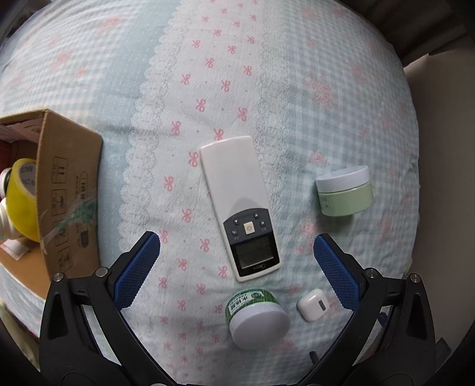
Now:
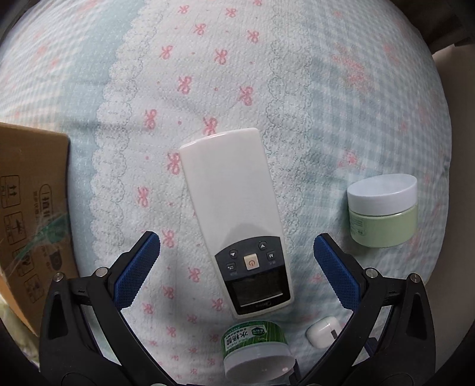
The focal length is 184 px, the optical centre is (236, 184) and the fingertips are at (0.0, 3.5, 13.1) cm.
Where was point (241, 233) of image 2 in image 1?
[242, 206]
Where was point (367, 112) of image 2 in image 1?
[331, 122]
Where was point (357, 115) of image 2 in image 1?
[322, 126]
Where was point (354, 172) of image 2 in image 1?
[321, 166]
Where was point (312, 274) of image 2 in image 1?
[295, 245]
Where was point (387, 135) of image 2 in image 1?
[348, 139]
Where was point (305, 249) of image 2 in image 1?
[287, 223]
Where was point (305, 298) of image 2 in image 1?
[292, 267]
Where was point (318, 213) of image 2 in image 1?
[295, 196]
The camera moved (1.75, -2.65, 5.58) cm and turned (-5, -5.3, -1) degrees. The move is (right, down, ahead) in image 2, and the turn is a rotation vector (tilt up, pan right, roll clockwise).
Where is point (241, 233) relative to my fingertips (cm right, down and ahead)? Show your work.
Same point in image 1: (242, 206)
Lens distortion: small
Without the rotation = (242, 206) rotated by (5, 5.3, 1) degrees = (259, 190)
Disparity in y = 190 - 233 = -43 px
Pixels from centre = 190 - 184 = 6 px
Depth = (focal length · move down - pixels from centre · move ahead) / disparity = (184 · (-2.65) - 6 · 5.58) / (-43) = (-487.6 - 33.48) / (-43) = -521.08 / (-43) = 12.1 cm
Right of the camera = (x - centre x) · depth / focal length = (241 - 236) · 12.1 / 184 = 0.3 cm
Down from the camera = (y - centre y) · depth / focal length = (233 - 184) · 12.1 / 184 = 3.2 cm
From the fingertips = (right, down, depth) - fingertips = (0.3, 3.2, 12.1) - (0.0, 3.5, 13.1) = (0.3, -0.3, -1.0) cm
Would the fingertips close on that exact spot? yes
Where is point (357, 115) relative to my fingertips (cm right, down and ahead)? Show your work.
Same point in image 1: (322, 126)
Lens distortion: too large to triangulate
Estimated depth ≈ 13.9 cm
Right of the camera ≈ 11.6 cm
Down from the camera ≈ -6.6 cm
From the fingertips = (right, down, depth) - fingertips = (11.6, -6.6, 13.9) - (0.0, 3.5, 13.1) = (11.6, -10.1, 0.8) cm
Would the fingertips close on that exact spot? no
